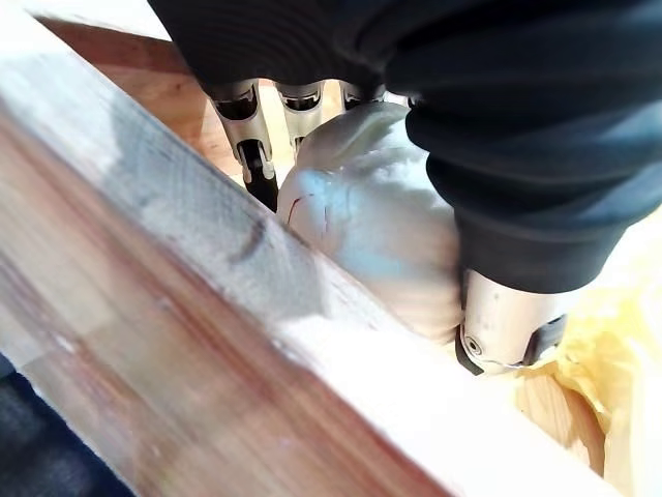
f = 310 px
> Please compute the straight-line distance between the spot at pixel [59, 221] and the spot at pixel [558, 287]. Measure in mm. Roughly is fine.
102
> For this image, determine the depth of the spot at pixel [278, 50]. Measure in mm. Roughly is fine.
80
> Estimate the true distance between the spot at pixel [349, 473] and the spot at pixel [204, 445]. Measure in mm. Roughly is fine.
32
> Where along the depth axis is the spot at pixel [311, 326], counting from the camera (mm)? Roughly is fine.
67
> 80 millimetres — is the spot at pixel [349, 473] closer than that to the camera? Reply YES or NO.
YES
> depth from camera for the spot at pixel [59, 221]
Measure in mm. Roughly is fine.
64
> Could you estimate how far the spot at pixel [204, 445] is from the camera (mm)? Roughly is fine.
66
